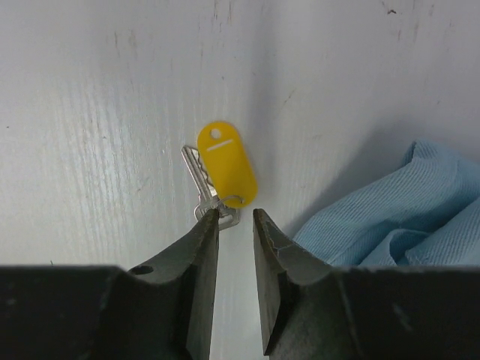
The approach depth from the fingertips to the yellow tag is about 30 millimeters.
